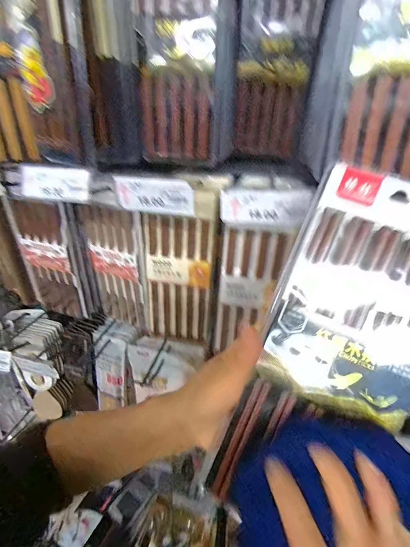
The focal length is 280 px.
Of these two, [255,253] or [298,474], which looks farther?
[255,253]

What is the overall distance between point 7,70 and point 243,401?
1.677 feet

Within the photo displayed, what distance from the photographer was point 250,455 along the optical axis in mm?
221

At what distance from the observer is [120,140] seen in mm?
433

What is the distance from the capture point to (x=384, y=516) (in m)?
0.175

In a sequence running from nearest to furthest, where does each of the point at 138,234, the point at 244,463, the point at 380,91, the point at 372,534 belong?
1. the point at 372,534
2. the point at 244,463
3. the point at 380,91
4. the point at 138,234

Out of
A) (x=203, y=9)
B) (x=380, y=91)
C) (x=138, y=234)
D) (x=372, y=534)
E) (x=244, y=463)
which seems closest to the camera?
(x=372, y=534)

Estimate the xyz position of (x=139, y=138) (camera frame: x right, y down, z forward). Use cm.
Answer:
(-10.2, -21.2, 44.1)

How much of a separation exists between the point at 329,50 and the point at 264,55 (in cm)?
9.5

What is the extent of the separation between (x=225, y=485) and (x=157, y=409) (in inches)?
3.36

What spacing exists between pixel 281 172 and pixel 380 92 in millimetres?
224

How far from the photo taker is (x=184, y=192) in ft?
1.074

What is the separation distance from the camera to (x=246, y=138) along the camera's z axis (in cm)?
49.3

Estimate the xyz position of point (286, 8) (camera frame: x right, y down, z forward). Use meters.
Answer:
(0.118, -0.380, 0.404)

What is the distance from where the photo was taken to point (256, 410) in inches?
8.90

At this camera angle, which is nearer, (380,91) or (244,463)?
(244,463)

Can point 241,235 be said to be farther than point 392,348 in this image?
Yes

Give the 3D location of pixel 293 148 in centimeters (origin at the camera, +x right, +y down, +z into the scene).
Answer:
(15.4, -21.8, 49.0)

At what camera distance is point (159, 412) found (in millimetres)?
262

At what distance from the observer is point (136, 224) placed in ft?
1.541

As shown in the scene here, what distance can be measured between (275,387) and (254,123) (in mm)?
433

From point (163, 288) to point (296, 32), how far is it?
17.74 inches

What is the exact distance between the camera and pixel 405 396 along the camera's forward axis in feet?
0.655
